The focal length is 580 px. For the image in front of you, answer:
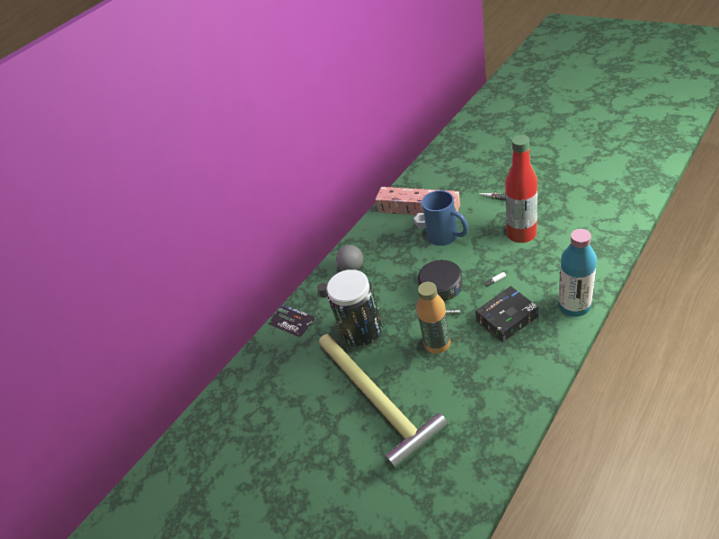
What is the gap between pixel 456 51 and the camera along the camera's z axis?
1909mm

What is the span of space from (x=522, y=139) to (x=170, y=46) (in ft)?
2.207

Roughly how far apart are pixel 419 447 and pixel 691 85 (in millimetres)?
1148

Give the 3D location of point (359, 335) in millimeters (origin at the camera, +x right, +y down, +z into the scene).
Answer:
(-1, 120, 1051)

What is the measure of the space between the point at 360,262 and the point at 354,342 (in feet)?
0.641

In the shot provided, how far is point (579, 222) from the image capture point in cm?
118.2

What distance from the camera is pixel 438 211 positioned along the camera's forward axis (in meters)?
1.149

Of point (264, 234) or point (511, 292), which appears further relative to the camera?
point (264, 234)

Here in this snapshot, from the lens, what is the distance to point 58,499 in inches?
47.18

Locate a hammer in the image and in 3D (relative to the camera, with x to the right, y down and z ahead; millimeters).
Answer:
(387, 409), at (47, 231, 951)

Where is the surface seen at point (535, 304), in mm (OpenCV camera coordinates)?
(313, 63, 1028)

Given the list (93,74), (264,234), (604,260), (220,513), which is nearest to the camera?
(220,513)

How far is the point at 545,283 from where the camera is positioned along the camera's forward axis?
1.093 m

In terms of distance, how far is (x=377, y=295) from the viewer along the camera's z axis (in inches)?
45.68

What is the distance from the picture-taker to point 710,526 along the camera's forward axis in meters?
1.303

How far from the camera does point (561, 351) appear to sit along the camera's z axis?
986 mm

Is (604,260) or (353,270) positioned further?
(604,260)

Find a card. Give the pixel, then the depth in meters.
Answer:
(291,321), 1.159 meters

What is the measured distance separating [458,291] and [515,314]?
129mm

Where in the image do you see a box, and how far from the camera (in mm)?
[507,313], 1027 mm

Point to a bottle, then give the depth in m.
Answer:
(521, 194), 1.084 m
